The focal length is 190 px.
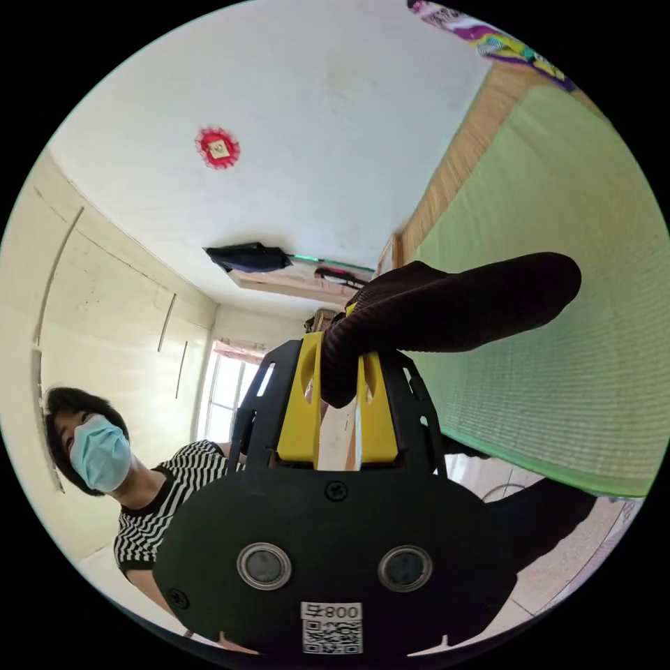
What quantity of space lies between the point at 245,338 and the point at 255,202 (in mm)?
3332

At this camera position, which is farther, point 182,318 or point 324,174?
point 182,318

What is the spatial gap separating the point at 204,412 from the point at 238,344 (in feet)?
6.312

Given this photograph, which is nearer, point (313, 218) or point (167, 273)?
point (313, 218)

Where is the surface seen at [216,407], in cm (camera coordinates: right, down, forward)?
(-287.0, 155.2, 400.7)

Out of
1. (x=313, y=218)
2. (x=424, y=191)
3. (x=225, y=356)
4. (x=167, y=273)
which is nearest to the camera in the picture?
(x=424, y=191)

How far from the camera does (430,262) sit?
87.4cm

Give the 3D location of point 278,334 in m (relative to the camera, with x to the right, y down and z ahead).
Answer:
(-1.248, -0.162, 4.094)

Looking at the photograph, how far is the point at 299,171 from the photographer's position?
2.994 ft

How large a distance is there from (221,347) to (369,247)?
385.5 centimetres

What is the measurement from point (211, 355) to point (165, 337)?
4.582 ft

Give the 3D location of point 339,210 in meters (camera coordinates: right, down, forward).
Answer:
(0.025, -0.946, 1.224)

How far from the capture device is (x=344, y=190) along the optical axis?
103.4 centimetres

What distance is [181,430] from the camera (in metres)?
3.176

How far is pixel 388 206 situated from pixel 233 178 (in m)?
1.090

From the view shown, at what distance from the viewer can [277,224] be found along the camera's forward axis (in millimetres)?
1435

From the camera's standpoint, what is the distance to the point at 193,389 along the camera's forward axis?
360.5 cm

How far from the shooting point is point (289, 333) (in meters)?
4.102

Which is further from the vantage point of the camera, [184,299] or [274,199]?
[184,299]

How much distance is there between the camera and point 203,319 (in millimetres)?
3634

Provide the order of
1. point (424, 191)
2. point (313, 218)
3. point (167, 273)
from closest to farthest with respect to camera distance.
point (424, 191) → point (313, 218) → point (167, 273)

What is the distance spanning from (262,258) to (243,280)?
1422 mm

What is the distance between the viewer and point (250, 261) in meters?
1.823
